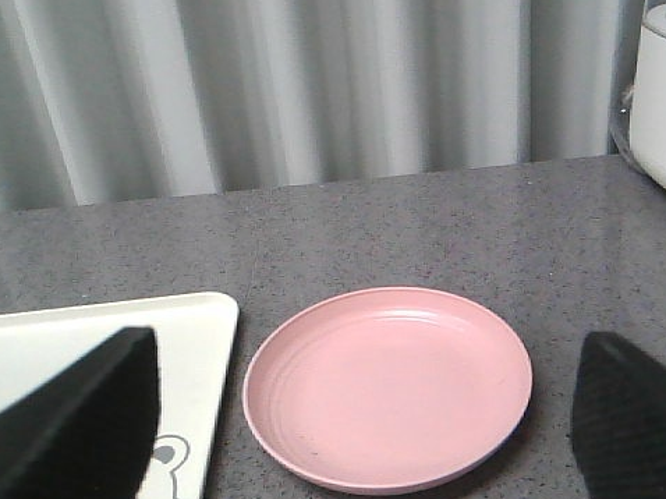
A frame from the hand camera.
> From where the camera stands, is point x=219, y=280 or point x=343, y=480 closer?
point x=343, y=480
> Work out how far point x=440, y=147 is from the camera's viewpoint. Use meters.
approx. 0.827 meters
> Depth reading at point x=192, y=87 in meters?
approx. 0.767 meters
> Kindly provide the distance between point x=219, y=280 and point x=322, y=201. Use meters.
approx. 0.176 meters
> From where this photo was taken, how far away is point x=322, y=201 in meters?
approx. 0.781 meters
> What's the z-distance of point x=410, y=57 from the camera in meters?
approx. 0.749 meters
> How far away does point x=126, y=258 sit from the point where this was shot in meters?
approx. 0.718 meters
